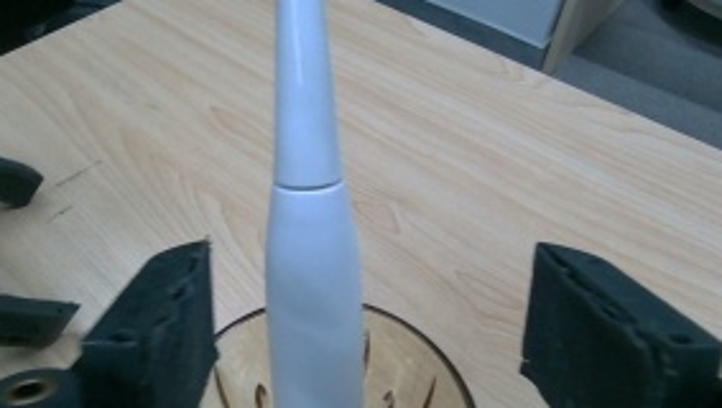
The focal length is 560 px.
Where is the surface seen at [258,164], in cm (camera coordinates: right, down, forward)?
(-6.0, -2.3, 32.4)

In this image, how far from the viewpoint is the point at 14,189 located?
28.2 cm

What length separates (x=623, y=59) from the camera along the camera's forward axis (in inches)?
56.97

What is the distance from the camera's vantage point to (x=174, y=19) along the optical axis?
1.398 feet

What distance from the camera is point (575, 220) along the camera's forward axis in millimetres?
311

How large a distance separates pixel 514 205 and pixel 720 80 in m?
1.374

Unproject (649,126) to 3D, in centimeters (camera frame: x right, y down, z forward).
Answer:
(18.3, -4.9, 37.0)

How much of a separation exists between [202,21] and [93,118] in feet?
0.418

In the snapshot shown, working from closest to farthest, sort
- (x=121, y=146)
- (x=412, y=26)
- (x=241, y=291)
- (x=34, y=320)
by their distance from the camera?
(x=34, y=320), (x=241, y=291), (x=121, y=146), (x=412, y=26)

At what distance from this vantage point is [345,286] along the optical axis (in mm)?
105

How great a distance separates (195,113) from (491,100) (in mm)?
193

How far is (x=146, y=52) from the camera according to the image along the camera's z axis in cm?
39.5

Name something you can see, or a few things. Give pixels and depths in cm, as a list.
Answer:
- white toothbrush [307,256]: 11.9 cm

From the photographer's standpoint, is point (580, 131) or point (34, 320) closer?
point (34, 320)

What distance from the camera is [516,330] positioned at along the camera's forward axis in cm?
26.1

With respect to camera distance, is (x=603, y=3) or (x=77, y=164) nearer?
(x=77, y=164)

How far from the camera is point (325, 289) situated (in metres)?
0.107

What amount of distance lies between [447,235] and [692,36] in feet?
5.068
